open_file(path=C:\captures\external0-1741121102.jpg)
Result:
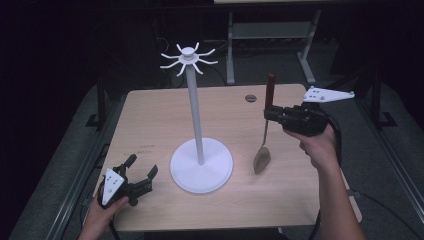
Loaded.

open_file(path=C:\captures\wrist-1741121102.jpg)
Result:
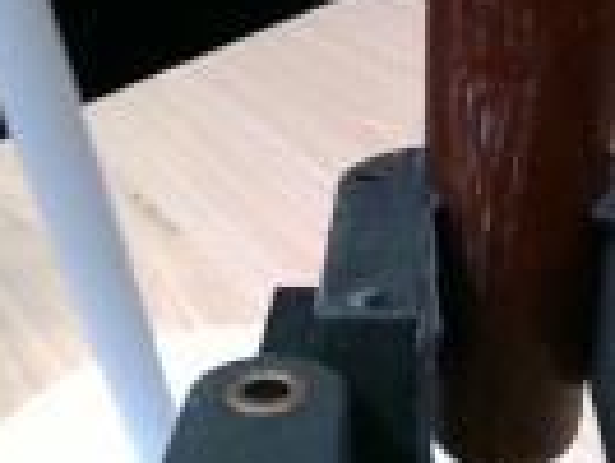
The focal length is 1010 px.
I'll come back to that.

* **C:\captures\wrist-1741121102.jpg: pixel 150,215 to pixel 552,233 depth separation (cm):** 47.8
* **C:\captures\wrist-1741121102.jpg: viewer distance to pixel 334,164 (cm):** 57.6
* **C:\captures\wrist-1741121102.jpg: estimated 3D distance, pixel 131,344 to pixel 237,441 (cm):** 25.2
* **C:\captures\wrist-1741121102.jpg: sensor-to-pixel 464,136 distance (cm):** 8.6
